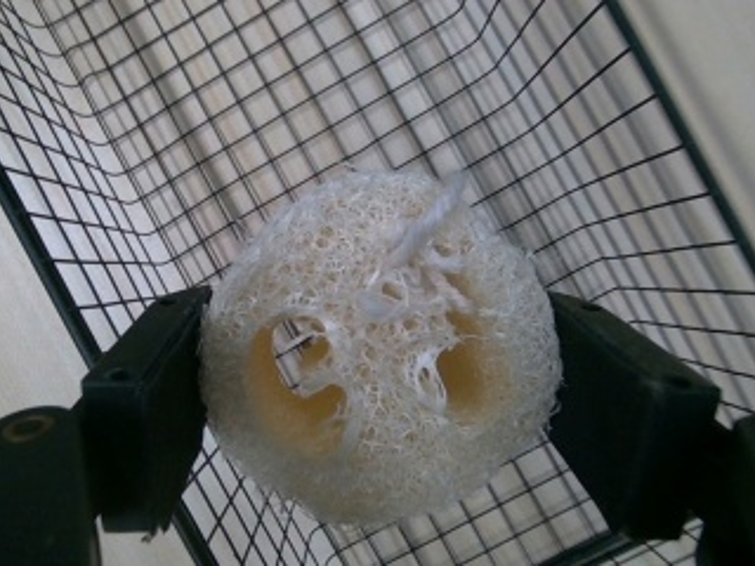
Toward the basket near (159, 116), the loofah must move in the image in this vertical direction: up.
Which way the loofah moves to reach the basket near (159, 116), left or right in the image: left.
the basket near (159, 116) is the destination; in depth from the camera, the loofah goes farther
